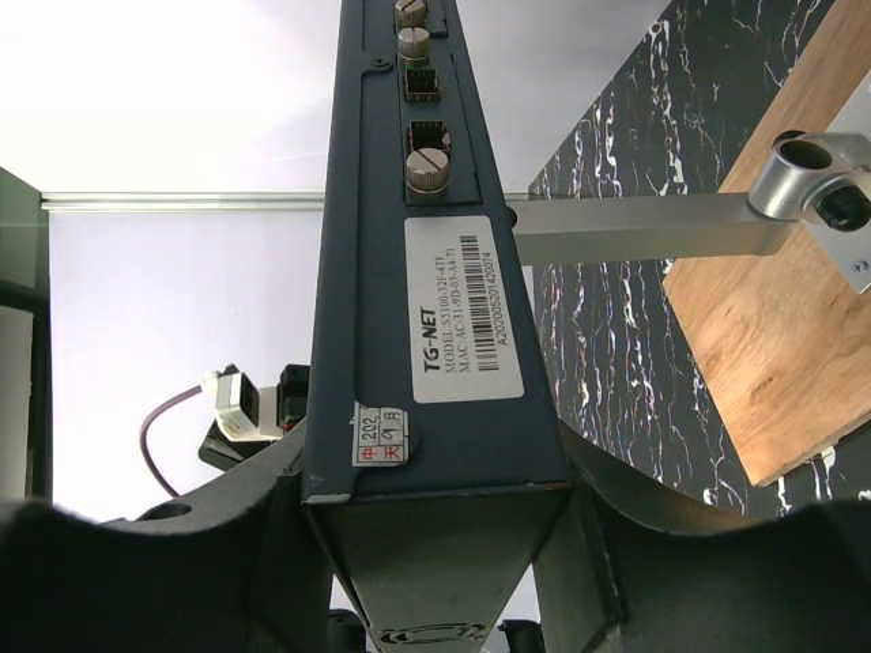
Does the white label at (464, 353) measure less than 4 centimetres from side to side? Reply YES or NO.
=> YES
Range to the small sticker at (379, 427)?
=> around 8.9 centimetres
